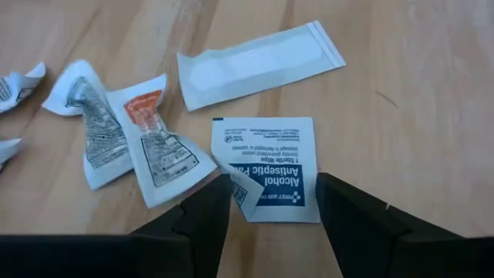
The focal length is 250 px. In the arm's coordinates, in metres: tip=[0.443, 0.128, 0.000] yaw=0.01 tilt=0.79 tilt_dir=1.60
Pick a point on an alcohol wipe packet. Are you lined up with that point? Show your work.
Alcohol wipe packet: at (265, 167)
Spot straight below the gripper: (272, 183)
Offset right in the image ≈ -0.003 m
Offset up in the image ≈ 0.008 m
Image right, in the arm's axes = (cos(yaw), sin(yaw)) = (cos(0.01), sin(0.01)) = (1.000, 0.010)
Image up, in the arm's axes = (-sin(yaw), cos(yaw)) = (-0.010, 1.000)
Move = offset right * image right + offset up * image up = -0.003 * (1.000, 0.010) + 0.008 * (-0.010, 1.000) = (-0.003, 0.008) m
Goal = tip + move = (0.443, 0.128) + (-0.003, 0.008) = (0.440, 0.136) m
Distance to move = sqrt((-0.003)^2 + 0.008^2) = 0.009 m
Lined up (within 0.02 m)? 0.009 < 0.02, so yes
